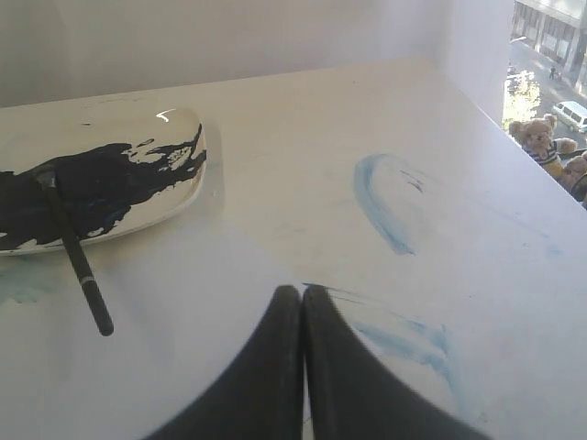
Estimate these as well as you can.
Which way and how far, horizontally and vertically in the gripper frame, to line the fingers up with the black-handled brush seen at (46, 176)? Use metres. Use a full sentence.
The in-plane displacement from the gripper axis to the black-handled brush seen at (46, 176) amounts to 0.250 metres to the left and 0.068 metres down.

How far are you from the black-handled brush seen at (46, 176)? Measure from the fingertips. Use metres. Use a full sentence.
The gap between the jaw tips and the black-handled brush seen at (46, 176) is about 0.435 metres.

